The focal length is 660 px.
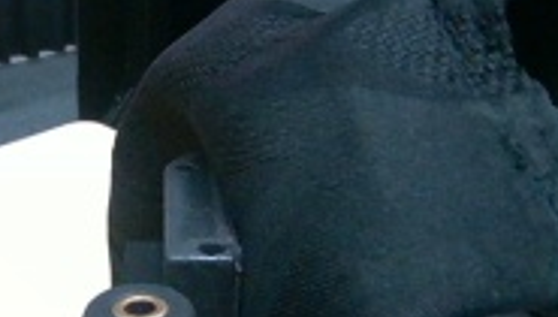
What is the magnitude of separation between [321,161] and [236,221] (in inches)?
0.53

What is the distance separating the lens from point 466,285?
7.6cm

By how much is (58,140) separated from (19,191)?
109 mm

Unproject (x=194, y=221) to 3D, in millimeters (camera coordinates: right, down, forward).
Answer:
(-12, 9, 87)

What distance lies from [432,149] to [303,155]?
15 mm

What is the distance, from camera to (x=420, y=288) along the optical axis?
7.4cm

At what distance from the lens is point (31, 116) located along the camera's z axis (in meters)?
2.078

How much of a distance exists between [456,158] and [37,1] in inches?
101.18

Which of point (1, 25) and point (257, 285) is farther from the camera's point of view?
point (1, 25)

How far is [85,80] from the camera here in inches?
61.52

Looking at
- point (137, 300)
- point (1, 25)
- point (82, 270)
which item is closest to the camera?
point (137, 300)

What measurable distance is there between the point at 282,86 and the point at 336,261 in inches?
1.01

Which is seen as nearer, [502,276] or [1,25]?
[502,276]

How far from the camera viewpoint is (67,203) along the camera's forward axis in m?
0.534

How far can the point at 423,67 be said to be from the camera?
0.088m

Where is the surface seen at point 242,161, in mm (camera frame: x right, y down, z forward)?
(-5, 0, 88)

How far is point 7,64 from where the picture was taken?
241.9 centimetres

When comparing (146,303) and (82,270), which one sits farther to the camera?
(82,270)

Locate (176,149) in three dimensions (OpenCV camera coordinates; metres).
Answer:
(-0.018, -0.002, 0.112)

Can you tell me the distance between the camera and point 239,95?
0.092 m

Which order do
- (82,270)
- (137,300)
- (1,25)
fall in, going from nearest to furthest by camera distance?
(137,300) → (82,270) → (1,25)

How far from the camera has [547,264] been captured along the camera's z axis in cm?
8.1
